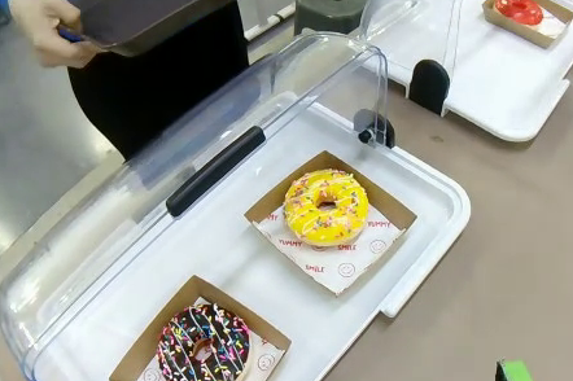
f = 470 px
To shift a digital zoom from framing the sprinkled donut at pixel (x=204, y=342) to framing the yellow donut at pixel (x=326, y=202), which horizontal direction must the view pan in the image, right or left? right
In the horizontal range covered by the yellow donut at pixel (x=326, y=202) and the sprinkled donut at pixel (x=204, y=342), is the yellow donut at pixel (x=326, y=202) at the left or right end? right
